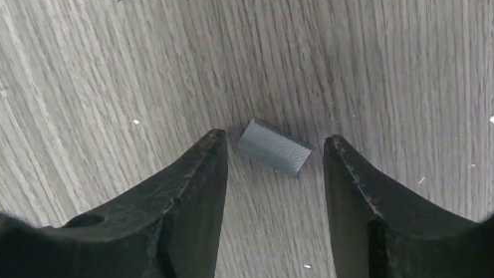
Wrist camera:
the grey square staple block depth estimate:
15.4 cm
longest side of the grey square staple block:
2.5 cm
